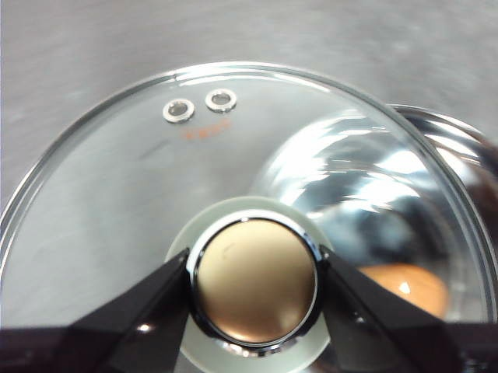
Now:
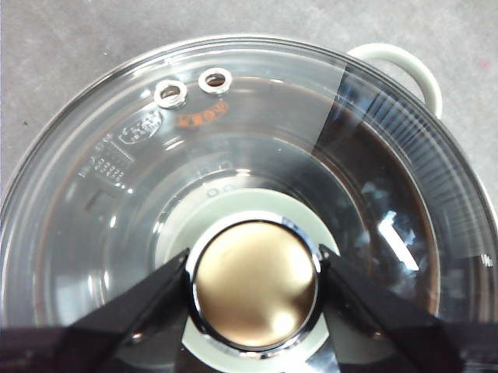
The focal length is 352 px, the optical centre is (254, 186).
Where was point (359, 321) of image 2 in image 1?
on the gripper
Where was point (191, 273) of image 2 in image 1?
moved
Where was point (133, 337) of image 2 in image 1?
on the gripper
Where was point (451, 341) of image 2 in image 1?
on the gripper
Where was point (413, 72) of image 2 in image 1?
out of view
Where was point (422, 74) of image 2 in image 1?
out of view
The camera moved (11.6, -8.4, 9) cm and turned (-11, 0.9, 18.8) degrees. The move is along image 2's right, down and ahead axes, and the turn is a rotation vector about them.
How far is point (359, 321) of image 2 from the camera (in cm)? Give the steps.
Same point in image 1: it moves with the camera, so can't triangulate
Depth by eye ~ 9.4 cm
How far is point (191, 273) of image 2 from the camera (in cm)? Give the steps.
Same point in image 1: it moved, so can't triangulate
Depth by eye ~ 10.8 cm
